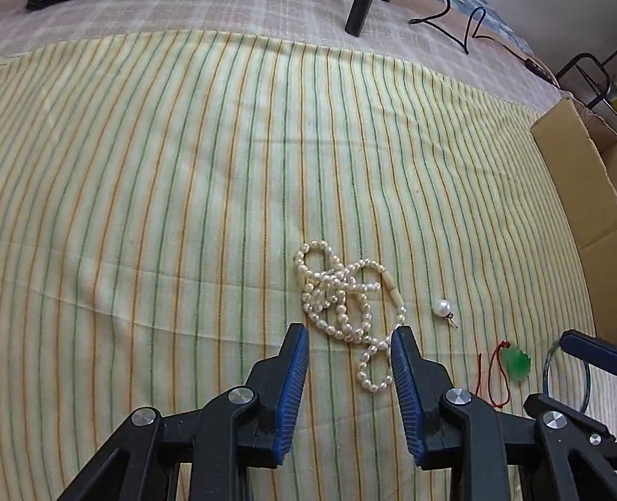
A string stretched from the spot at pixel (487,392) to the spot at pixel (502,248) would measure 94 mm.
In camera coordinates, the spot at pixel (81,250) has a depth of 115 mm.
The spot at pixel (376,490) sits 111 mm from the camera.
